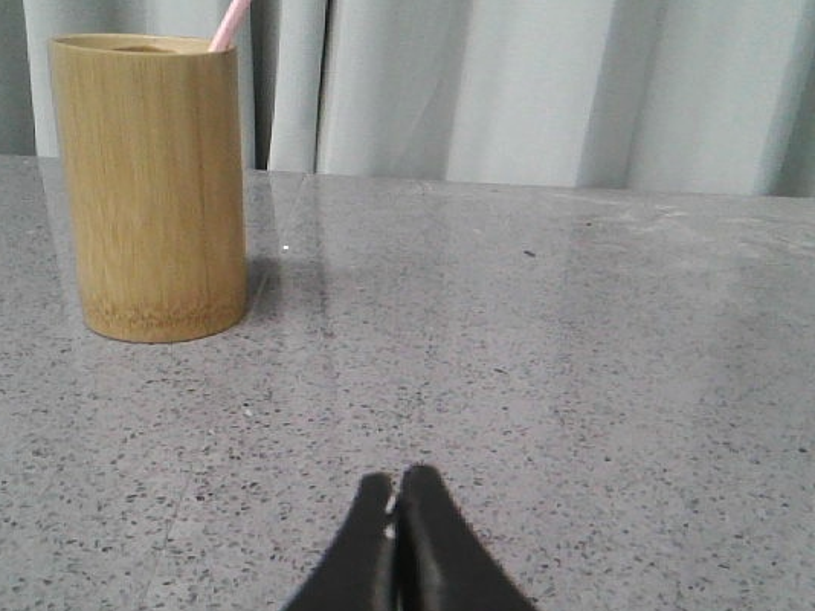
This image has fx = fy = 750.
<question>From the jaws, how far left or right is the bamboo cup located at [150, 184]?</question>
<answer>Left 10.6 cm</answer>
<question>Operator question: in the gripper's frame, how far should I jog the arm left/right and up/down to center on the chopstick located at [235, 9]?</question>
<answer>Left 7.6 cm, then up 8.2 cm</answer>
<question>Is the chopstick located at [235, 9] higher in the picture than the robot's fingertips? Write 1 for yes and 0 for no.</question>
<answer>1</answer>
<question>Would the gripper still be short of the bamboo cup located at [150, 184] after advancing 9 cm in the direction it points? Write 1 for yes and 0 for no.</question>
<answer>1</answer>
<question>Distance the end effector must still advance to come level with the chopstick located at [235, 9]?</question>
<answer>Approximately 26.6 cm</answer>
